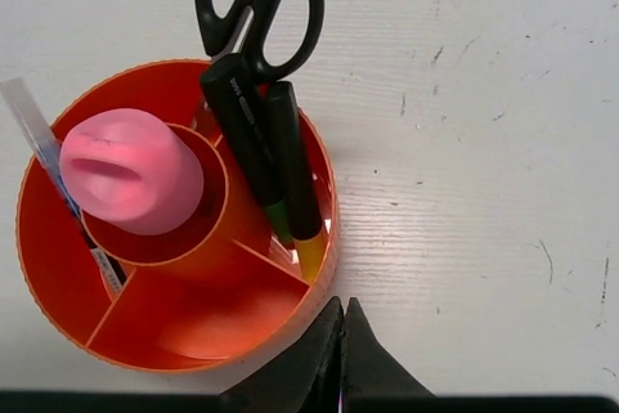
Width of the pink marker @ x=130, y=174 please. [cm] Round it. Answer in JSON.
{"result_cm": 5}

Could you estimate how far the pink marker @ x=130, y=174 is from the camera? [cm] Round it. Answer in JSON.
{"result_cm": 17}

